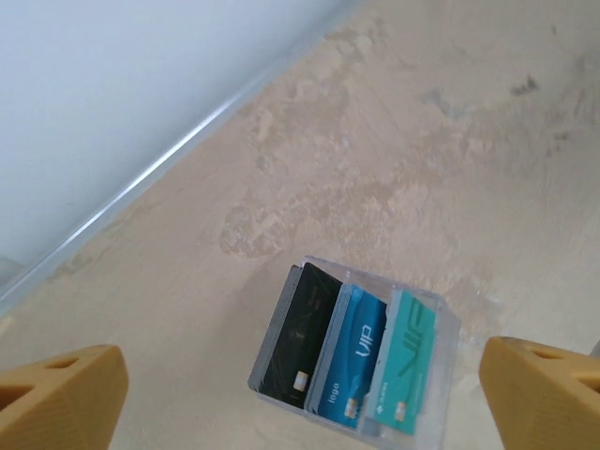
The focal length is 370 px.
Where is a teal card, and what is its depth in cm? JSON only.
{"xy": [398, 384], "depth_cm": 23.8}
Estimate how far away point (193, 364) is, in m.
0.32
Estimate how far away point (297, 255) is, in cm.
34.7
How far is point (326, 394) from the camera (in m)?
0.23
